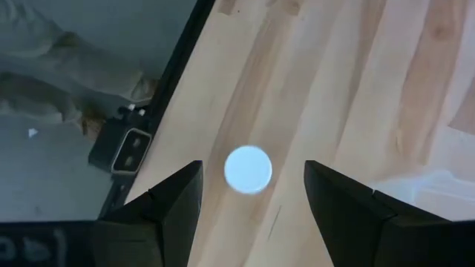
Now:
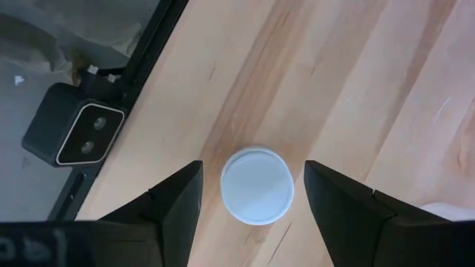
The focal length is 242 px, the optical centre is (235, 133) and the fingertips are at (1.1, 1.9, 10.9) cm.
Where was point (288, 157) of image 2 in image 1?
[272, 154]
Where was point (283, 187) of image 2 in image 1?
[265, 169]
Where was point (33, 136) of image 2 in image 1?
[96, 155]
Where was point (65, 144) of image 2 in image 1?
[117, 158]
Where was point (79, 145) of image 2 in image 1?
[124, 159]
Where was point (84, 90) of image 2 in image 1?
[126, 121]
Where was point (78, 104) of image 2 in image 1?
[124, 130]
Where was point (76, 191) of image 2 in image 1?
[116, 200]
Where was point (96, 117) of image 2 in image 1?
[134, 139]
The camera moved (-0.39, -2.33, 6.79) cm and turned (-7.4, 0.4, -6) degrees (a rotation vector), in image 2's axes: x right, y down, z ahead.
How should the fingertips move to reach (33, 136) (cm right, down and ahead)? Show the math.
Same point in image 1: (96, 155)
Lens distortion: small
Corrected for the turn = (96, 155) rotated by (7.4, -0.4, 6) degrees = (94, 109)
Parallax in x = 94 - 33 = 61 px
Pixels from centre = 94 - 235 = -141 px
Depth = (focal length * move right - pixels from centre * move ahead) / parallax = (242 * (-0.39) - (-141) * 6.79) / 61 = (-94.38 - (-957.39)) / 61 = 863.01 / 61 = 14.1 cm
Right of the camera = (x - centre x) * depth / focal length = (33 - 235) * 14.1 / 242 = -11.8 cm
Down from the camera = (y - centre y) * depth / focal length = (136 - 133) * 14.1 / 242 = 0.2 cm
From the fingertips = (right, down, depth) - fingertips = (-11.8, 0.2, 14.1) - (1.1, 1.9, 10.9) = (-12.9, -1.7, 3.2) cm
Between the fingers? no
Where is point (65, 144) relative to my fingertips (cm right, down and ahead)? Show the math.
Same point in image 1: (117, 158)
Lens distortion: small
Corrected for the turn = (117, 158) rotated by (7.4, -0.4, 6) degrees = (115, 114)
Parallax in x = 115 - 65 = 50 px
Pixels from centre = 115 - 235 = -120 px
Depth = (focal length * move right - pixels from centre * move ahead) / parallax = (242 * (-0.39) - (-120) * 6.79) / 50 = (-94.38 - (-814.8)) / 50 = 720.42 / 50 = 14.4 cm
Right of the camera = (x - centre x) * depth / focal length = (65 - 235) * 14.4 / 242 = -10.1 cm
Down from the camera = (y - centre y) * depth / focal length = (144 - 133) * 14.4 / 242 = 0.7 cm
From the fingertips = (right, down, depth) - fingertips = (-10.1, 0.7, 14.4) - (1.1, 1.9, 10.9) = (-11.2, -1.2, 3.5) cm
Between the fingers? no
